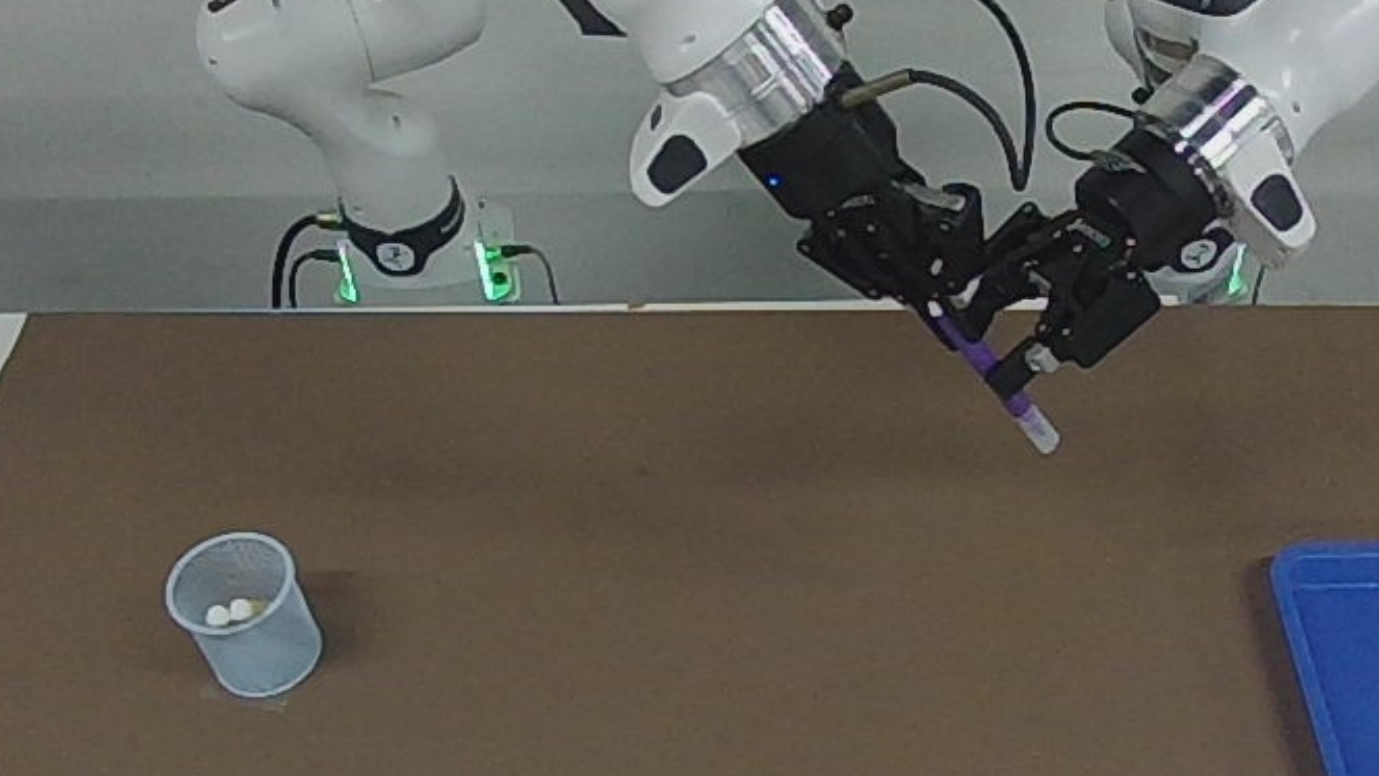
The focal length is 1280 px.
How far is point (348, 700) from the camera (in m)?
0.989
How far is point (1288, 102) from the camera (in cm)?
72.7
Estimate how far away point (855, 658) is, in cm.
101.8
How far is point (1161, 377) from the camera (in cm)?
120.2
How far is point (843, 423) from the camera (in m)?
1.158
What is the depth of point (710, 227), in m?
1.961
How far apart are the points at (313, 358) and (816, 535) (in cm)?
50.9
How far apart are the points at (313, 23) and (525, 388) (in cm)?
34.8
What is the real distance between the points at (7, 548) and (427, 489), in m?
0.341
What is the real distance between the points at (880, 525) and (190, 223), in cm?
136.7
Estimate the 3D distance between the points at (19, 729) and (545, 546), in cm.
41.7
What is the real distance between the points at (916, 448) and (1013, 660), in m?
0.228
